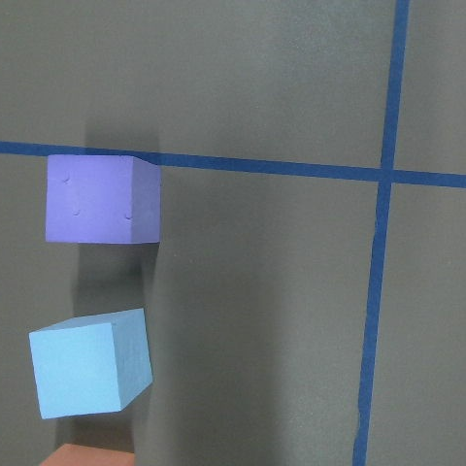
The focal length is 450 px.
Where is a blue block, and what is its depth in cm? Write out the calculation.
Pixel: (92, 368)
Endpoints: (35, 373), (148, 356)
Size in the image = √((148 - 35)² + (373 - 356)²) = 114 px
Actual size ≈ 8.1 cm
Depth = focal length × actual size / size in the image = 450 × 8.1 / 114 = 32.0 cm
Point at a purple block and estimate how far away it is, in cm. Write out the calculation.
Pixel: (103, 198)
Endpoints: (47, 198), (160, 200)
Size in the image = √((160 - 47)² + (200 - 198)²) = 113 px
Actual size ≈ 8.0 cm
Depth = focal length × actual size / size in the image = 450 × 8.0 / 113 = 31.9 cm
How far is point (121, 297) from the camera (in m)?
0.37
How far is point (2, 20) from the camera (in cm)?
37.6
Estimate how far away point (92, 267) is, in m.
0.37
